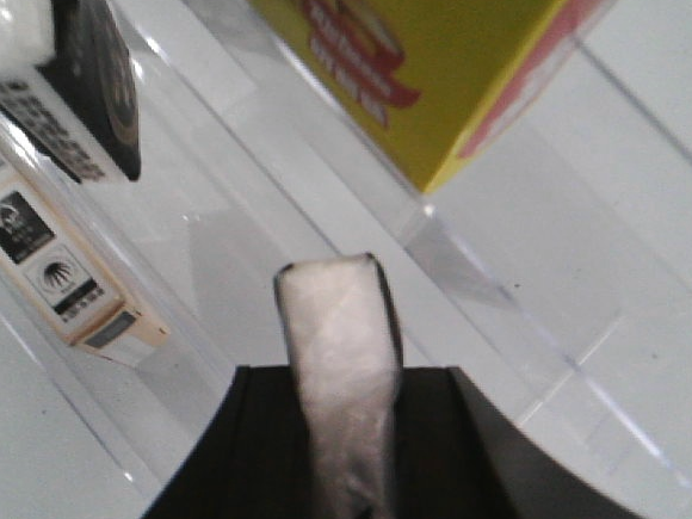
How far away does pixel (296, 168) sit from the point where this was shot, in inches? ~12.0 in
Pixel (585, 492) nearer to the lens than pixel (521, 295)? Yes
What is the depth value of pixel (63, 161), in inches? ~7.7 in
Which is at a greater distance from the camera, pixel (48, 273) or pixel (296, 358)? Pixel (48, 273)
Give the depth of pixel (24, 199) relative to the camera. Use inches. ~7.7 in
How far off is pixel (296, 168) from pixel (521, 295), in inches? ~5.3 in
